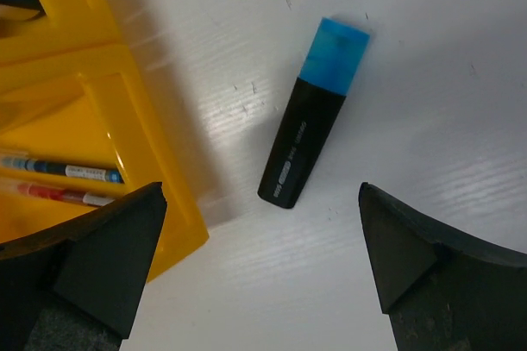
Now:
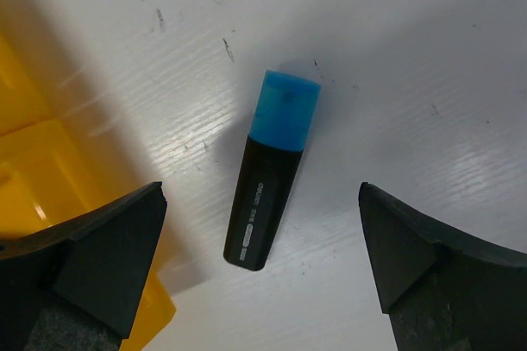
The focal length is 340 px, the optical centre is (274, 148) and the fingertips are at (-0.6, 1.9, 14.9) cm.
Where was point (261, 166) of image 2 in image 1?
[307, 105]
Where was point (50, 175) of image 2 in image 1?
[117, 94]
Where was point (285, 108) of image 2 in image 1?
[336, 52]
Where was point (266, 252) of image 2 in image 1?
[299, 191]
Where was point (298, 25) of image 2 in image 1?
out of view
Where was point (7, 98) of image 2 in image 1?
[88, 17]
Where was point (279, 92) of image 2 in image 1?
[333, 37]
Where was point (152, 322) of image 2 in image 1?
[187, 242]
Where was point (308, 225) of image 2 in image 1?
[339, 169]
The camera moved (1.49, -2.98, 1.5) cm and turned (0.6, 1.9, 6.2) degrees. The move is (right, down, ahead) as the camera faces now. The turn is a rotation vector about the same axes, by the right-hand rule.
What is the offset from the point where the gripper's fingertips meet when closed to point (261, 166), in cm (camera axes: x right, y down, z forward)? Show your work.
Same point in image 1: (307, 105)
Lens distortion: small
With the camera's turn undone = (307, 105) rotated by (-0.6, -1.9, -6.2) degrees = (291, 106)
Disparity in y = 106 - 166 = -60 px
Pixels from centre = 106 - 148 = -42 px
Depth = (focal length × move down - pixels from centre × move ahead) / disparity = (340 × (-2.98) - (-42) × 1.5) / (-60) = (-1013.2 - (-63)) / (-60) = -950.2 / (-60) = 15.8 cm
Right of the camera = (x - centre x) × depth / focal length = (261 - 274) × 15.8 / 340 = -0.6 cm
Down from the camera = (y - centre y) × depth / focal length = (166 - 148) × 15.8 / 340 = 0.8 cm
Offset = (right, down, depth) - fingertips = (-0.6, 0.8, 15.8) - (-0.6, 1.9, 14.9) = (0.0, -1.1, 0.9) cm
Between the fingers? maybe
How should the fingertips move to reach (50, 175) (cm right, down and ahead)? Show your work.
Same point in image 1: (117, 94)
Lens distortion: small
With the camera's turn undone = (117, 94) rotated by (-0.6, -1.9, -6.2) degrees = (99, 115)
Disparity in y = 115 - 175 = -60 px
Pixels from centre = 115 - 148 = -33 px
Depth = (focal length × move down - pixels from centre × move ahead) / disparity = (340 × (-2.98) - (-33) × 1.5) / (-60) = (-1013.2 - (-49.5)) / (-60) = -963.7 / (-60) = 16.1 cm
Right of the camera ≈ -10.8 cm
Down from the camera ≈ 1.3 cm
Offset = (right, down, depth) - fingertips = (-10.8, 1.3, 16.1) - (-0.6, 1.9, 14.9) = (-10.2, -0.6, 1.2) cm
Between the fingers? no
